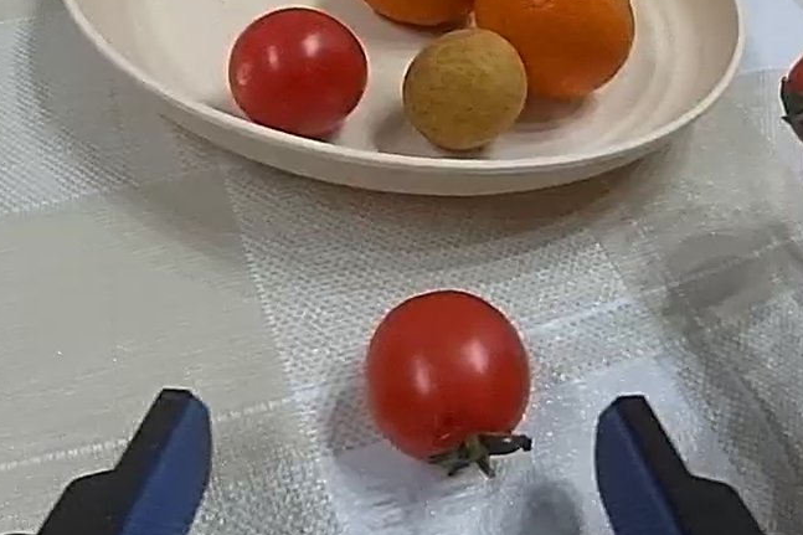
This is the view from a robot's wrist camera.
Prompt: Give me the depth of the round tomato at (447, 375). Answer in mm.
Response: 143 millimeters

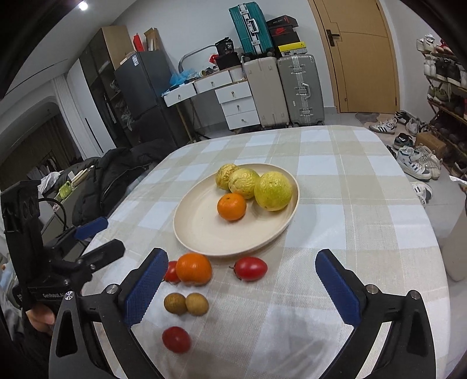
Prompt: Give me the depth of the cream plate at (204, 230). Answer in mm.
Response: 308 millimeters

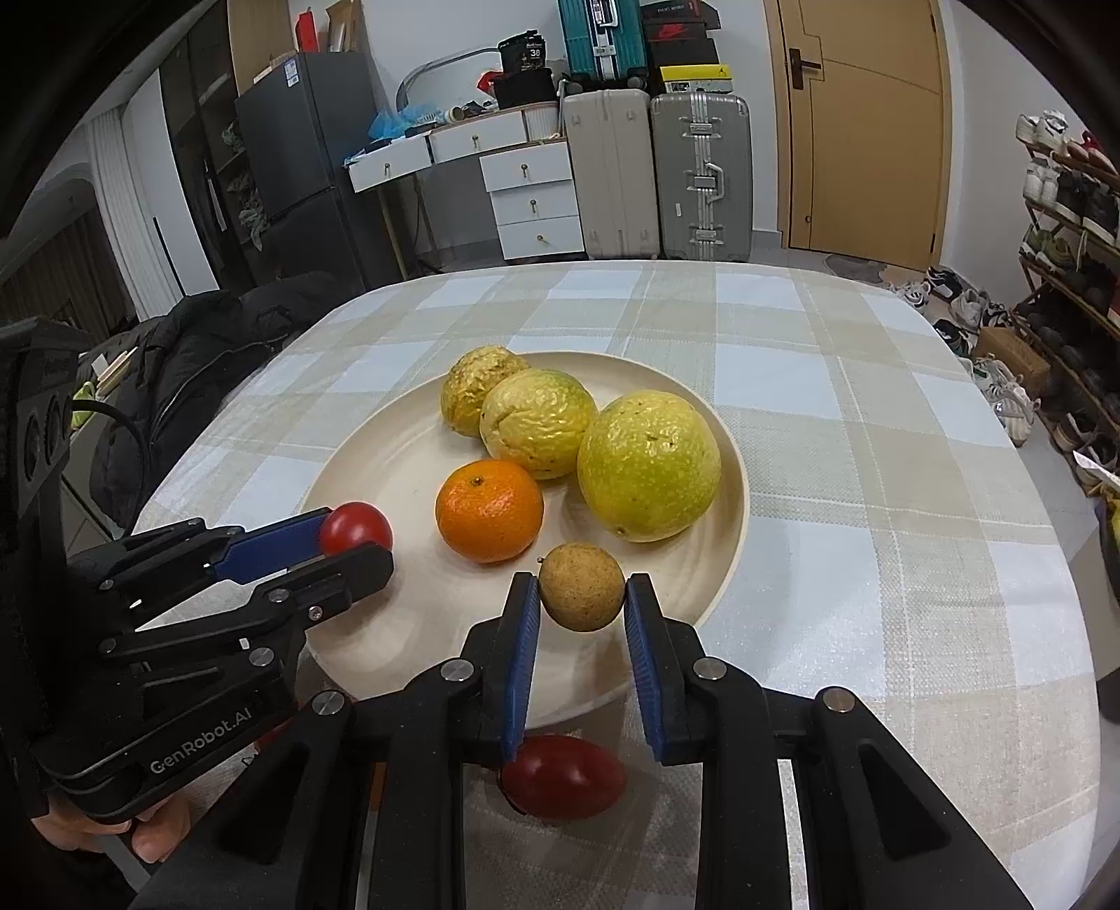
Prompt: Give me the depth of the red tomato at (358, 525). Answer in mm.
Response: 157 millimeters

